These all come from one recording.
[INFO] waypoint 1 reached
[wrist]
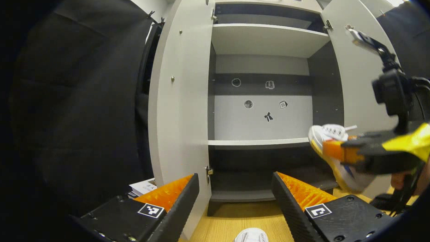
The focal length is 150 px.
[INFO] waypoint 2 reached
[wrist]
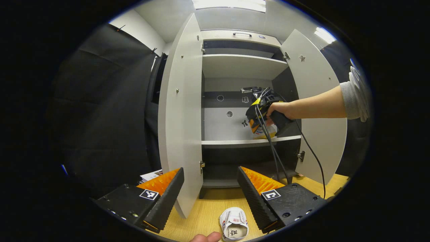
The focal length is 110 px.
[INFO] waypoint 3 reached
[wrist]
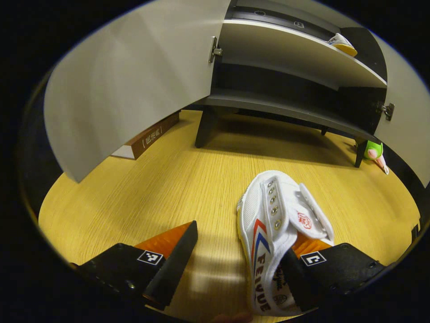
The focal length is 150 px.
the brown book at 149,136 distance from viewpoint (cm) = 30
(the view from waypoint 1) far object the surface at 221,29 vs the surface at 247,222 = surface at 221,29
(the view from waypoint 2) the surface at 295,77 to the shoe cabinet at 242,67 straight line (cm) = 30
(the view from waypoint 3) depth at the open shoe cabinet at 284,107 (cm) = 22
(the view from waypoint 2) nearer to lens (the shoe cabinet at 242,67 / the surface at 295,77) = surface at 295,77
